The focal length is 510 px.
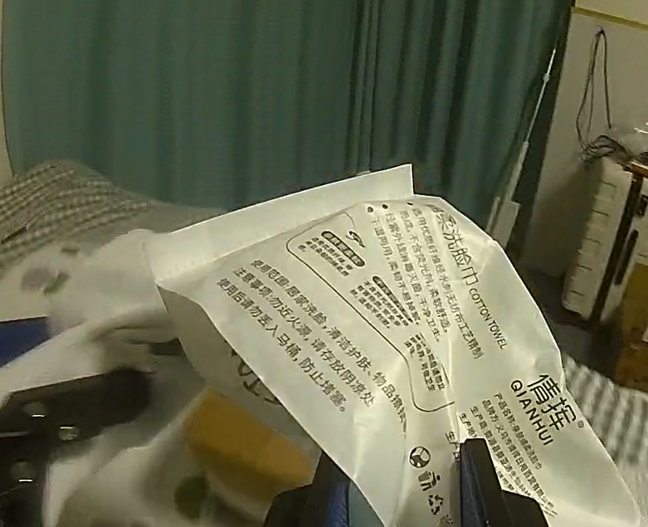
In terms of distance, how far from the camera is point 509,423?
12.1 centimetres

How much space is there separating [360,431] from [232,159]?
1627mm

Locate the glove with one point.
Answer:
(75, 342)

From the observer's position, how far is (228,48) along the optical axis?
1.476m

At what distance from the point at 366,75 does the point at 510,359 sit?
7.075ft

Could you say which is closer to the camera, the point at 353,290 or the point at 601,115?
the point at 353,290

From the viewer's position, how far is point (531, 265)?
2.057 m

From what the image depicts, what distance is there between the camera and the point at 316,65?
6.239ft

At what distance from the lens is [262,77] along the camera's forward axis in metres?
1.657

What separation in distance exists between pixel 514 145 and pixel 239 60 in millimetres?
1136

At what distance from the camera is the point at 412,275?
0.130m

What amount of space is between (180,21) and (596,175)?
1.385 meters

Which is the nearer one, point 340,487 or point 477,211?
point 340,487

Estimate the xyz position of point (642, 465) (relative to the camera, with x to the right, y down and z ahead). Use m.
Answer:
(0.278, 0.175, 0.362)

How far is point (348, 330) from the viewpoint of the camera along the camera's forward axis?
0.116 m

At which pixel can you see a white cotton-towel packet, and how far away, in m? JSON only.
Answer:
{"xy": [399, 358], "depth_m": 0.115}

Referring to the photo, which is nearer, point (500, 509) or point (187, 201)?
point (500, 509)

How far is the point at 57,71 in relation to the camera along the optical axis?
1024 millimetres

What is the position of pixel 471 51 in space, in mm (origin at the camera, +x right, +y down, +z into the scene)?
(562, -868, 1887)
